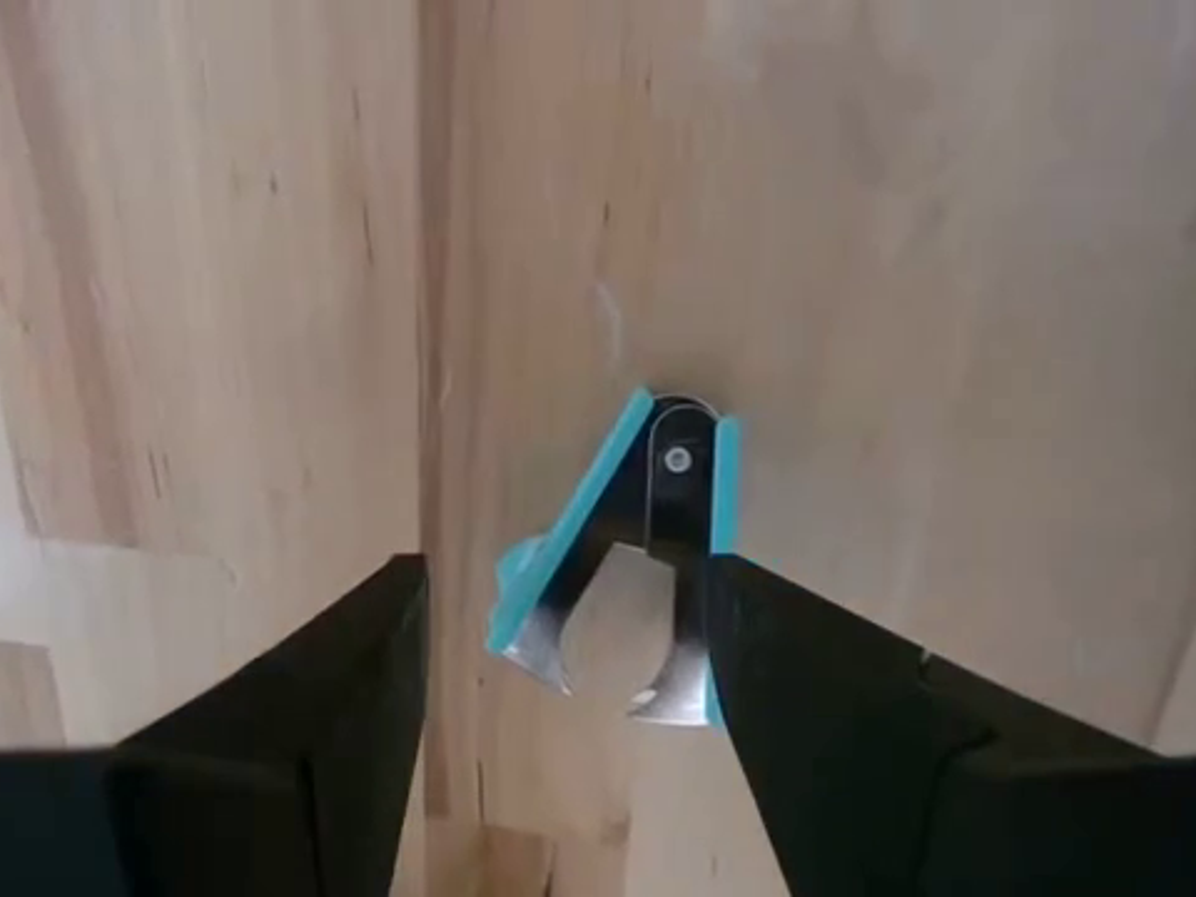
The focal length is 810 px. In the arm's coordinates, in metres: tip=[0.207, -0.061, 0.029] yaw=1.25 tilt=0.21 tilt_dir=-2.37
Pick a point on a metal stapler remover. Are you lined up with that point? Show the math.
Metal stapler remover: pixel (651, 502)
Where the gripper would land: (592, 522)
Offset right in the image: about 0.010 m
Offset up in the image: about 0.004 m
Image right, in the arm's axes = (cos(yaw), sin(yaw)) = (cos(1.25), sin(1.25)) = (0.315, 0.949)
Image up, in the arm's axes = (-sin(yaw), cos(yaw)) = (-0.949, 0.315)
Move = offset right * image right + offset up * image up = 0.010 * (0.315, 0.949) + 0.004 * (-0.949, 0.315) = (-0.001, 0.011) m
Target = tip + move = (0.207, -0.061) + (-0.001, 0.011) = (0.206, -0.050) m
Distance to move = sqrt((-0.001)^2 + 0.011^2) = 0.011 m
Lined up (within 0.02 m)? 0.011 < 0.02, so yes
